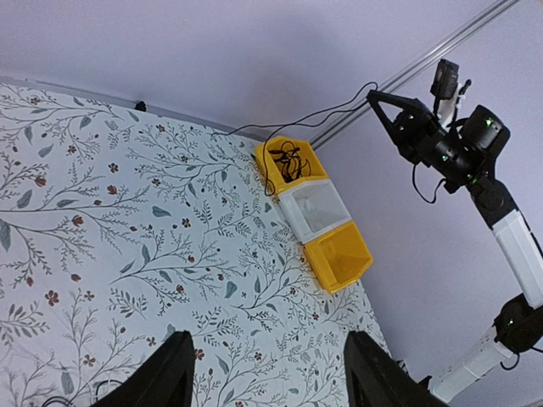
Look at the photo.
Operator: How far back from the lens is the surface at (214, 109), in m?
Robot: The depth is 0.626 metres.
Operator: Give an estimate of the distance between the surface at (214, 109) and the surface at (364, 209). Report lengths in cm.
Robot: Best guess: 50.7 centimetres.
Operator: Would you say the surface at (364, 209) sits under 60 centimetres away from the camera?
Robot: No
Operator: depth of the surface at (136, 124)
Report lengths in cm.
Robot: I'd say 46.3 centimetres.
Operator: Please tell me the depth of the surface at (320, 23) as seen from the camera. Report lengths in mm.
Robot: Somewhere near 495 millimetres.
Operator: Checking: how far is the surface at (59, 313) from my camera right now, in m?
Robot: The camera is 0.241 metres from the surface at (59, 313).
